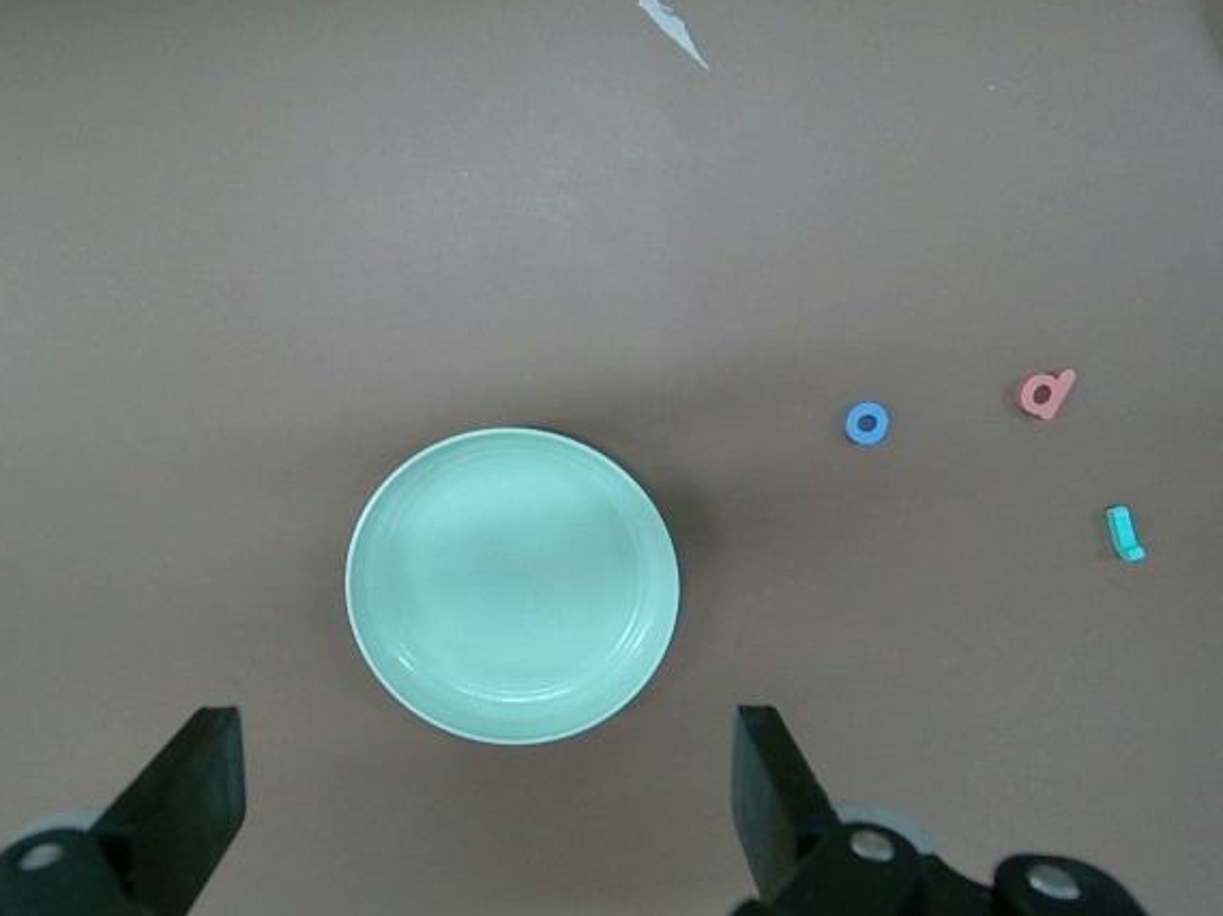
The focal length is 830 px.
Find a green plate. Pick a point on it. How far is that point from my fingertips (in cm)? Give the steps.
Where the fingertips would meet: pixel (490, 724), depth ≈ 16.4 cm
Green plate: pixel (516, 573), depth ≈ 51.2 cm
Ahead = object depth − fingertip depth = 51.2 − 16.4 = 34.8 cm
Right of the fingertips ≈ -0.6 cm
Down from the fingertips ≈ 3.8 cm
Distance = √(ahead² + right² + down²) = √(34.8² + (-0.6)² + 3.8²) = 35.0 cm
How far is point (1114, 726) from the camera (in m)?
0.52
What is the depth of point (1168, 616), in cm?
50.9
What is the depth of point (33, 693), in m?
0.54
